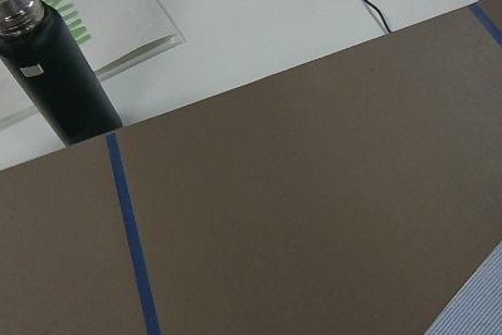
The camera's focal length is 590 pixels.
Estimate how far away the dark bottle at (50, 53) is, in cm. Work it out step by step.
True size ≈ 6.9 cm
Opposite edges: (15, 77), (73, 39)
Size in the image = √((73 - 15)² + (77 - 39)²) = 69 px
Distance = focal length · true size / size in the image = 590 · 6.9 / 69 = 59.0 cm
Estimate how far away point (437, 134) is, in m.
0.537
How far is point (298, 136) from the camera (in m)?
0.552
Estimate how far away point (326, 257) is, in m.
0.480
